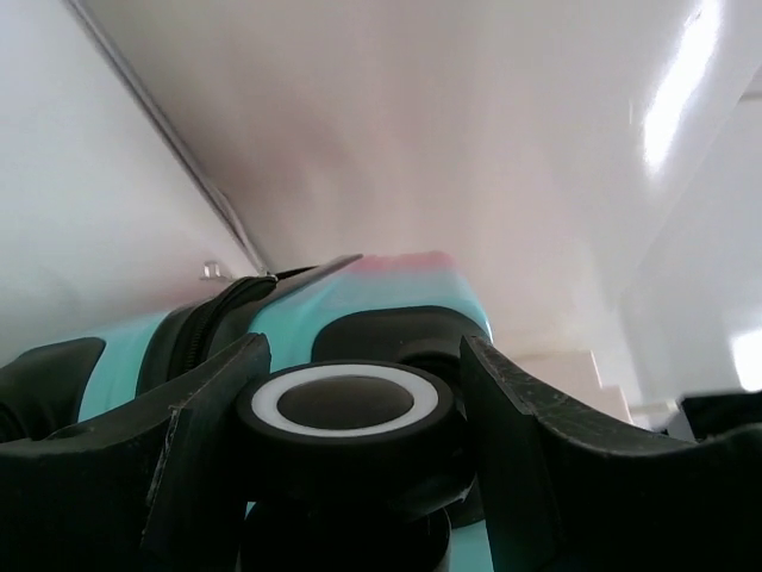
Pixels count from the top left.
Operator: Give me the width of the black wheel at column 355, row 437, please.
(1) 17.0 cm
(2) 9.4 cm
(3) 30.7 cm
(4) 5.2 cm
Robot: 4
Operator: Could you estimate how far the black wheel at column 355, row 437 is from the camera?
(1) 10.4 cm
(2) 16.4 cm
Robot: 1
